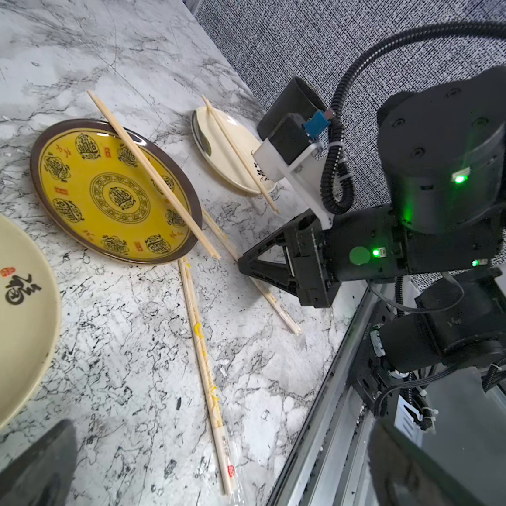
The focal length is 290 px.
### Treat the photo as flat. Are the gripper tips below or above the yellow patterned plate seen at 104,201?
below

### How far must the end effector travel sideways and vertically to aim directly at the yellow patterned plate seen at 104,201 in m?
0.097 to the left; 0.022 up

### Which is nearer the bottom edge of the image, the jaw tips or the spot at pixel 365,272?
the jaw tips

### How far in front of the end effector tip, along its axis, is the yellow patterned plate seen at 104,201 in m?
0.185

